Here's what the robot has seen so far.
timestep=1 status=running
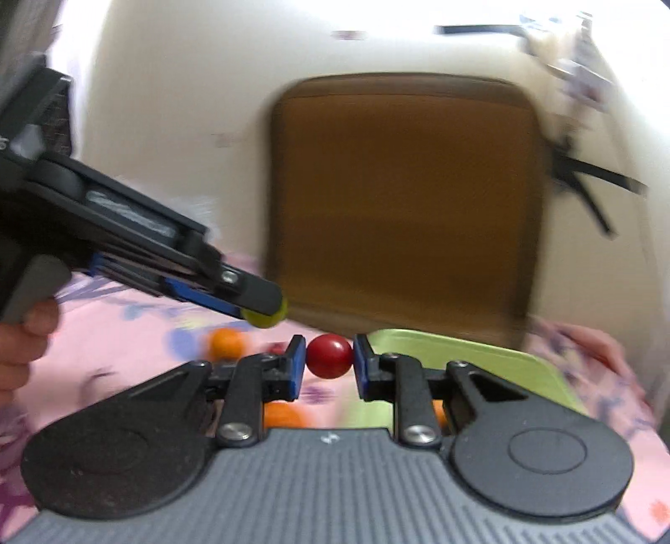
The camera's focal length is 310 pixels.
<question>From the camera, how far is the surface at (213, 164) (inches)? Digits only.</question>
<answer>18.9</answer>
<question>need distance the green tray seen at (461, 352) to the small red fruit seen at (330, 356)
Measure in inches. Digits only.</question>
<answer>6.7</answer>
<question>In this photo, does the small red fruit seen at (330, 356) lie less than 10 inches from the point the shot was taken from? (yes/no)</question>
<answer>Yes</answer>
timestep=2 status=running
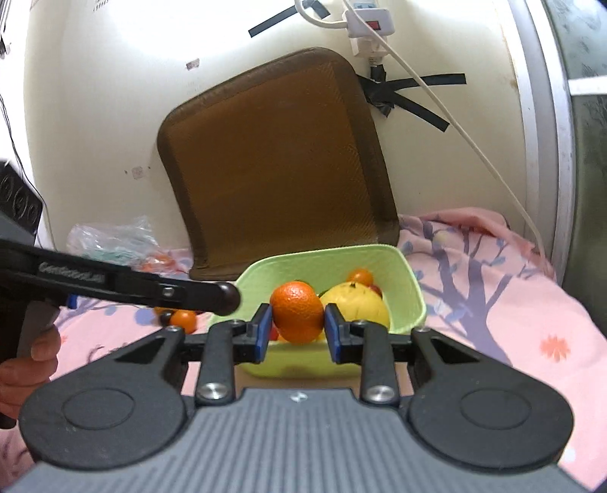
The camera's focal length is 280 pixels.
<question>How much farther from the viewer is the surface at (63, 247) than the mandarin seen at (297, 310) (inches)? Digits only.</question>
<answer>22.3</answer>
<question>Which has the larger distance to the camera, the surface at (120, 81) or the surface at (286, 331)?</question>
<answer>surface at (120, 81)</answer>
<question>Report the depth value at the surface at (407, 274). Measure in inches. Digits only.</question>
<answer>9.7</answer>
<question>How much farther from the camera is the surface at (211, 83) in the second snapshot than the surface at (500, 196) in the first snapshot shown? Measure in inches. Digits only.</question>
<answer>4.3</answer>
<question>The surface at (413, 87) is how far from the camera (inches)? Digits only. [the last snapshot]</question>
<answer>14.4</answer>
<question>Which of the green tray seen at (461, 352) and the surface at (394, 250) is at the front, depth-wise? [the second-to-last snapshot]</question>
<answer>green tray seen at (461, 352)</answer>
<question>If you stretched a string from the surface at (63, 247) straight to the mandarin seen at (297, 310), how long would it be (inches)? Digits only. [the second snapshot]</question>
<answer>37.8</answer>
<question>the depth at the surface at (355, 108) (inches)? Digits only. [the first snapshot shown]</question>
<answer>14.3</answer>
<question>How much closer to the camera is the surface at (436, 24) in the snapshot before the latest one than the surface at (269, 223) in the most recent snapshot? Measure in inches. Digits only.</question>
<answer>6.7</answer>
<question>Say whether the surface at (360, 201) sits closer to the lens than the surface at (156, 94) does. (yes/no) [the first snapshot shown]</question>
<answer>Yes</answer>
